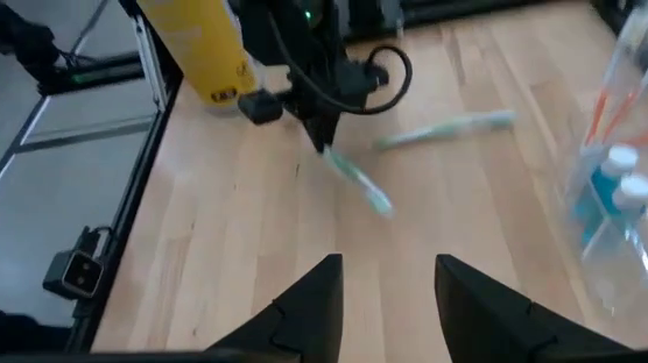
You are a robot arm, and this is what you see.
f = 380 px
Robot, how far forward along the gripper's pointing direction is the toothbrush located at (493, 120) from your fingertips in millimeters? Leave out the unit.
414
Side of the toothbrush located at (493, 120) with respect to the end effector: left or right?
right
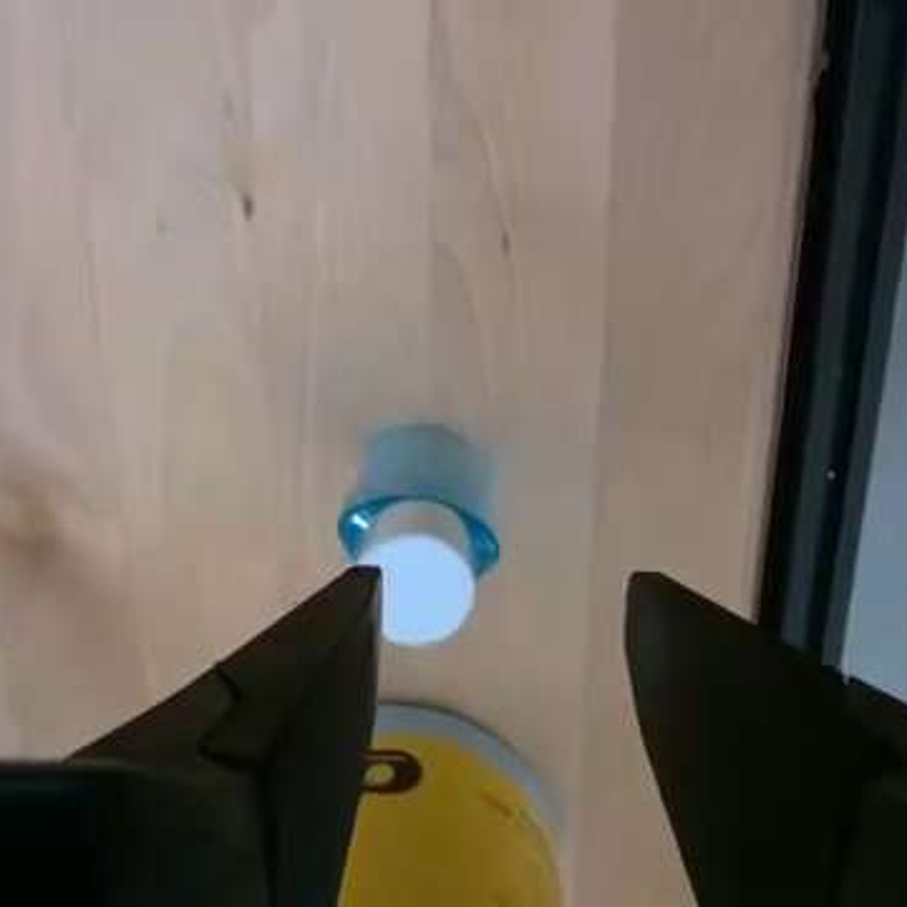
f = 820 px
Robot, how far forward along the gripper's pointing direction is the white cap from your fingertips in millimeters? Leave out the unit.
38
Side of the white cap with respect to the end effector: left or right?
left
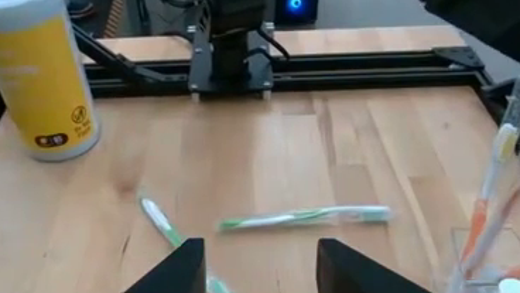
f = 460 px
Robot, how far forward along the gripper's pointing direction is the toothbrush located at (218, 290) from your fingertips in millimeters? Leave out the unit.
288
Side of the toothbrush located at (218, 290) with respect to the end effector: left or right?
left
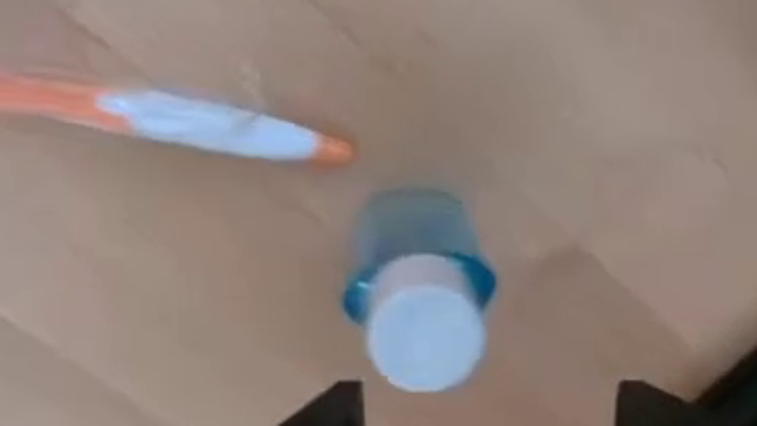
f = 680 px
Robot, how far forward along the gripper's pointing direction is the small blue bottle from your fingertips in millimeters? Leave out the unit.
26
Side of the small blue bottle with respect to the end effector: left or right?
left
